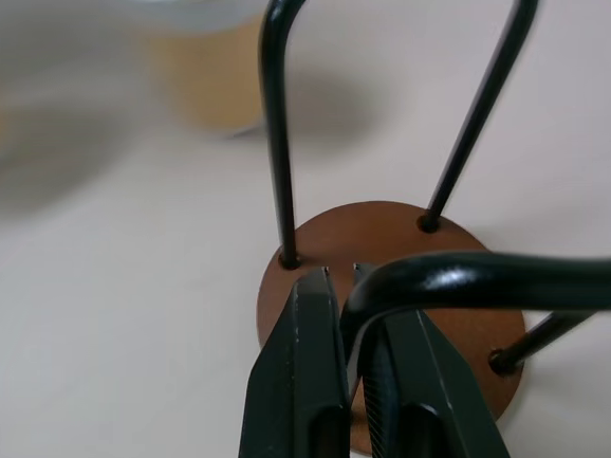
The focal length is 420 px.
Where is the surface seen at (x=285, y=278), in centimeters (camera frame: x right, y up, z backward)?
(-0.7, -1.7, -14.4)

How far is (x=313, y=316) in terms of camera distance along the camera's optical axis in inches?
2.87

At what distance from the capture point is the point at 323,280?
0.084m

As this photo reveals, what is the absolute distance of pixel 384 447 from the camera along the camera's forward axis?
2.69 inches

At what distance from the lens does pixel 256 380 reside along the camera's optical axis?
0.213 feet

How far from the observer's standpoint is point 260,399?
6.2cm

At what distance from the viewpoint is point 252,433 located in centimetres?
5.8

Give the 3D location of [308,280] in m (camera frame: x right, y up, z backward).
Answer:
(0.000, -0.011, -0.084)

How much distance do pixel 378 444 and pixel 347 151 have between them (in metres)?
0.164

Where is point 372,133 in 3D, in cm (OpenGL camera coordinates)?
(3.6, 5.1, -22.4)

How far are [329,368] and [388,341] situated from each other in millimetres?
12

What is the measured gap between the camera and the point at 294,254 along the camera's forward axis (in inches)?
5.42

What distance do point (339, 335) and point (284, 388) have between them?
0.013 metres

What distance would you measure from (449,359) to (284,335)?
2.8cm

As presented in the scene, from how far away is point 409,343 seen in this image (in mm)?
69

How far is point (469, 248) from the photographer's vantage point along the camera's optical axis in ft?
0.491

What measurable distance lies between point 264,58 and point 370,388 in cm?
6.7

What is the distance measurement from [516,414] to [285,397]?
12.3 cm
